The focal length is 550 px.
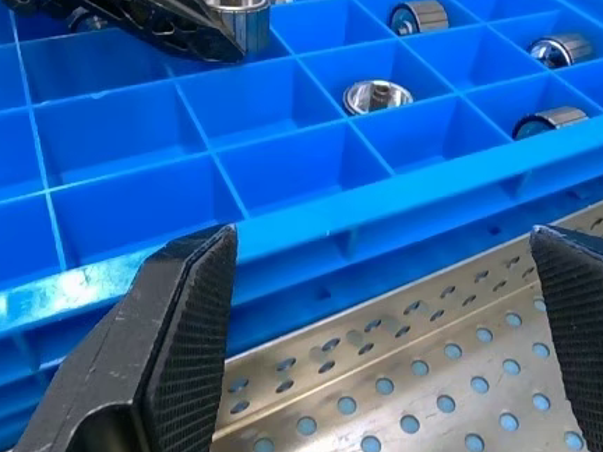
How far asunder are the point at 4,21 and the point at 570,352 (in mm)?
270

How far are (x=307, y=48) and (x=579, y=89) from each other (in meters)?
0.138

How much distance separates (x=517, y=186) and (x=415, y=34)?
0.112m

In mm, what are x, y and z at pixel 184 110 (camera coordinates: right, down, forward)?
(-47, -46, 219)

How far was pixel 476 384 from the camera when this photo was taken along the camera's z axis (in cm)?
18.4

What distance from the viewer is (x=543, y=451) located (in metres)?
0.169

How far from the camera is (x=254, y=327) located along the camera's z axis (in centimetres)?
17.4

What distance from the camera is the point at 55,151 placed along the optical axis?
0.218 meters

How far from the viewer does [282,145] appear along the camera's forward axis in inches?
8.11

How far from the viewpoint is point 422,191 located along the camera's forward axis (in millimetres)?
164

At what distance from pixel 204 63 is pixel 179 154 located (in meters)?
0.043

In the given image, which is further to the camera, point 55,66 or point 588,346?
point 55,66

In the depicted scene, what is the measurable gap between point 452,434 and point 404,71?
0.163 metres

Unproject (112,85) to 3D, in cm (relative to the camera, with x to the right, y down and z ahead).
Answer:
(-8.8, -6.5, 25.3)

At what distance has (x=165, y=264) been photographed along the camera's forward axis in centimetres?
8.4

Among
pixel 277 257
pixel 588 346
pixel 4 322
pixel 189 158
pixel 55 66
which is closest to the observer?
pixel 588 346

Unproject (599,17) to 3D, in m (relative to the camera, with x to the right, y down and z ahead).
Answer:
(0.157, -0.110, 0.277)

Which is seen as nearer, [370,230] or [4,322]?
[4,322]

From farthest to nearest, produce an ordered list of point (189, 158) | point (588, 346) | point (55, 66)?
point (55, 66) > point (189, 158) > point (588, 346)

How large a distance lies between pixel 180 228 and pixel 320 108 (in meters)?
0.079

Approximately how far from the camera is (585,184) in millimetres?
210

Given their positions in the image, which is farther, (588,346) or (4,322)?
(4,322)

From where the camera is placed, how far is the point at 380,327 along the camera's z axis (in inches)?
6.72
